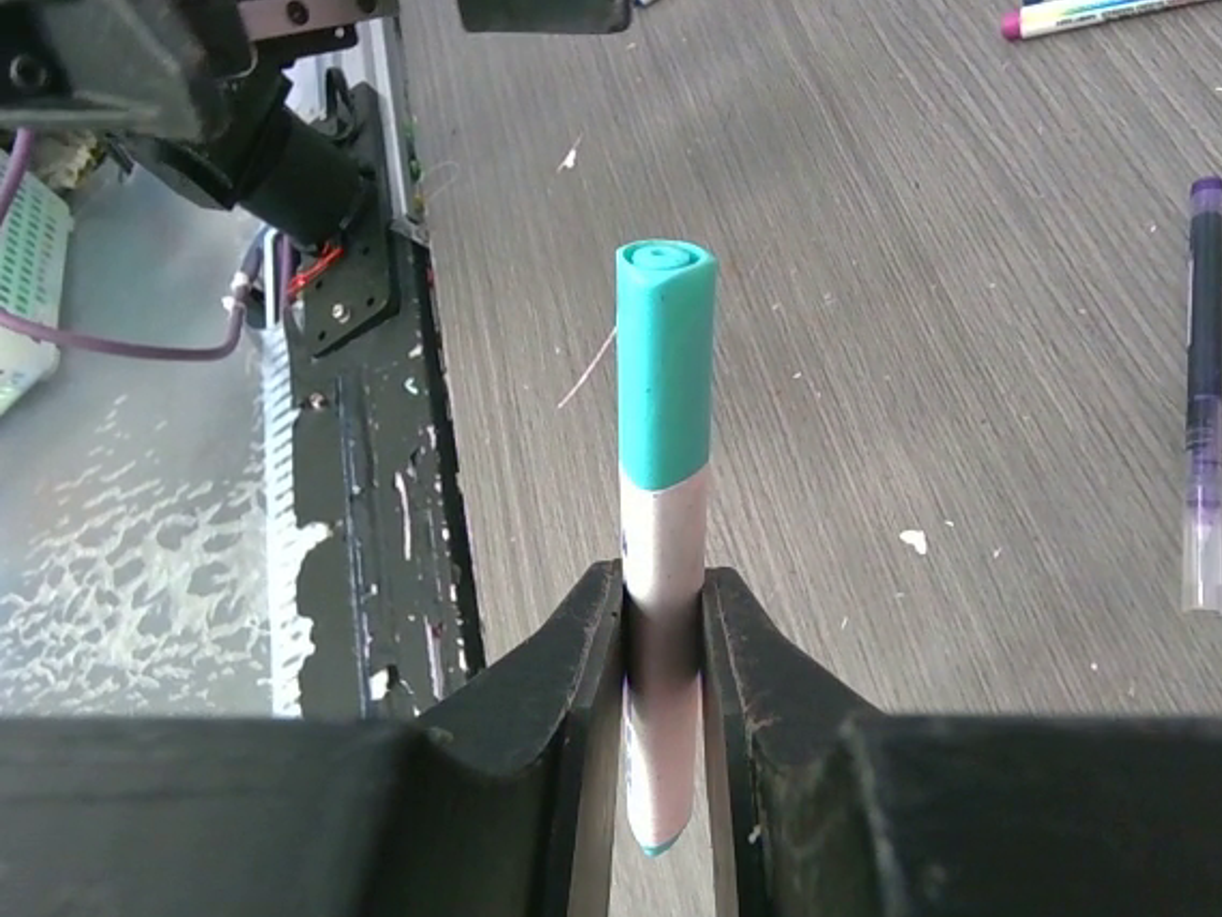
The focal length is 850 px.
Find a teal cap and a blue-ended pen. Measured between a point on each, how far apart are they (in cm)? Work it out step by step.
Teal cap: pixel (666, 280), depth ≈ 9.7 cm
Blue-ended pen: pixel (1210, 484), depth ≈ 24.5 cm
Difference in the image plane ≈ 15.9 cm
Depth difference = 24.5 - 9.7 = 14.8 cm
Distance = √(difference in the image plane² + depth difference²) = √(15.9² + 14.8²) = 21.7 cm
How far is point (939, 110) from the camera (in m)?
0.337
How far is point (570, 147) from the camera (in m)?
0.446
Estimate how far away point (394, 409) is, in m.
0.452
